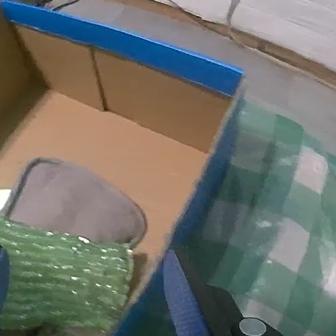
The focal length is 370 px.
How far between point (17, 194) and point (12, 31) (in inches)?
6.19

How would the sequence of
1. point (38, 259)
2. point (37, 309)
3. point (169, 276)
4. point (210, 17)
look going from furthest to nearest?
point (210, 17), point (38, 259), point (37, 309), point (169, 276)

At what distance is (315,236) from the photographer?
285 mm

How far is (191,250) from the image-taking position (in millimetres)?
286

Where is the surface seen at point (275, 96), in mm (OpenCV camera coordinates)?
(255, -163, 840)

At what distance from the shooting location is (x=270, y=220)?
288 mm

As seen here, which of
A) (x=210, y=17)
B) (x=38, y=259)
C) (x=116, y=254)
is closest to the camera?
(x=38, y=259)

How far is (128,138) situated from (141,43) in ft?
0.360

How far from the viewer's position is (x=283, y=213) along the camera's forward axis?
28.8 centimetres

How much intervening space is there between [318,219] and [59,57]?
26.5 centimetres

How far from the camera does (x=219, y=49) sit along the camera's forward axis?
90.4 cm

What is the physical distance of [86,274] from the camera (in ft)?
0.743

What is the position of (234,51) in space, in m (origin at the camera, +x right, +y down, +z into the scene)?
(0.175, -0.286, 0.899)

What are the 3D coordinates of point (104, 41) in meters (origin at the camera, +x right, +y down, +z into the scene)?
(-0.046, -0.096, 0.269)

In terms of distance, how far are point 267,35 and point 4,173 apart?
29.36 inches

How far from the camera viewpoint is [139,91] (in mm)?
305

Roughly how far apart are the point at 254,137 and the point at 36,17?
21.6 cm

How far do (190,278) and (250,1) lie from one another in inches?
33.07

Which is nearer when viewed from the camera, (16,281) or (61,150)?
(16,281)

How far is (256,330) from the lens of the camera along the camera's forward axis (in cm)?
8.0

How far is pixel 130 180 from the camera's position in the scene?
32.2 centimetres

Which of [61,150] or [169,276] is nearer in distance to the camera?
[169,276]

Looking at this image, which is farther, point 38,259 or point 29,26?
point 29,26
